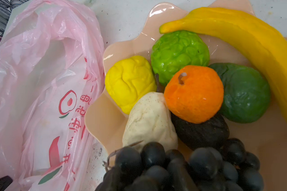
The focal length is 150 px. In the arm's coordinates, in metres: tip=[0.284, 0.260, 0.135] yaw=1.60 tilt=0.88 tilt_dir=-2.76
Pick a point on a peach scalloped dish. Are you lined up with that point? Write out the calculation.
Peach scalloped dish: pixel (168, 8)
Going straight down, the gripper lands at: (181, 157)
Gap right in the image ≈ 0.007 m, ignoring height (the point only appears left of the landing spot because of the viewpoint)
Gap up in the image ≈ 0.186 m
Image right, in the arm's axes = (cos(yaw), sin(yaw)) = (cos(1.60), sin(1.60)) = (-0.029, 1.000)
Image up, in the arm's axes = (-sin(yaw), cos(yaw)) = (-1.000, -0.029)
Move = gap right · image right + gap up · image up = 0.007 · (-0.029, 1.000) + 0.186 · (-1.000, -0.029) = (-0.186, 0.002) m
Target = tip + move = (0.284, 0.260) + (-0.186, 0.002) = (0.098, 0.262) m
Length of the move = √((-0.186)² + 0.002²) = 0.186 m
Lined up (within 0.02 m)? 0.186 ≥ 0.02, so no
